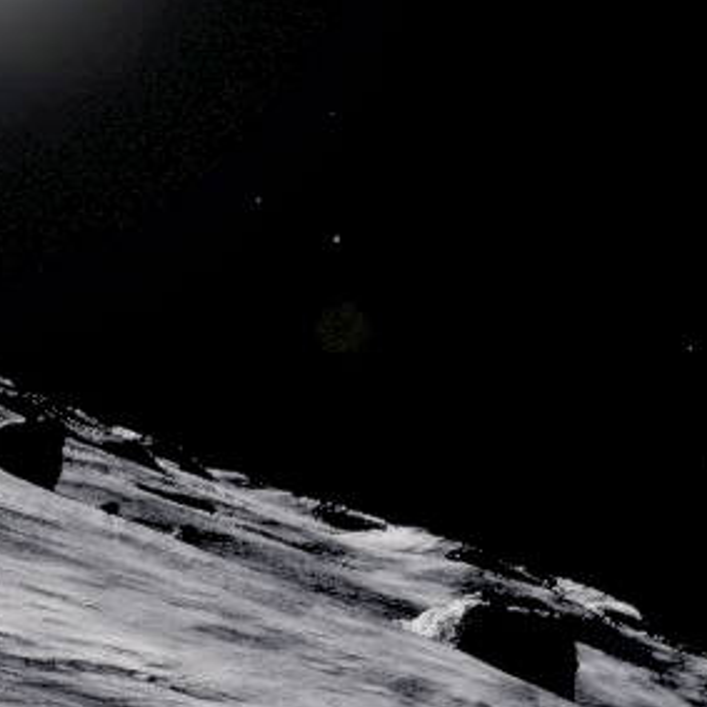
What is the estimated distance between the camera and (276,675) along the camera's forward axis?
24.7m

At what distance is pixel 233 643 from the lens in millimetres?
28051

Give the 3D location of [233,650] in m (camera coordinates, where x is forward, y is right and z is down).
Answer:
(26.61, -3.93, 10.35)

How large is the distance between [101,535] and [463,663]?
22199 mm

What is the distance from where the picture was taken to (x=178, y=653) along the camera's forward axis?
23050mm

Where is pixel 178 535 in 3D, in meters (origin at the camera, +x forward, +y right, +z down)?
(66.58, -13.88, 15.80)

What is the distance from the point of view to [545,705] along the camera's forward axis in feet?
131

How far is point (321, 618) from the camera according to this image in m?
43.6

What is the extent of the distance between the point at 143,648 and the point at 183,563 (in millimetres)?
24860

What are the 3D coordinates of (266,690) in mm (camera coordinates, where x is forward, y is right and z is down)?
(21915, -2384, 9748)

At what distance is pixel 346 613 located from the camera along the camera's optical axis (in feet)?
165

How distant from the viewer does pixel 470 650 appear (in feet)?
185

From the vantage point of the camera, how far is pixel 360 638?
4129 centimetres

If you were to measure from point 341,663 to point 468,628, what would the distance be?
28.6 meters

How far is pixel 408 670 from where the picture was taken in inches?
1418

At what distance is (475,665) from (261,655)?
24.8m
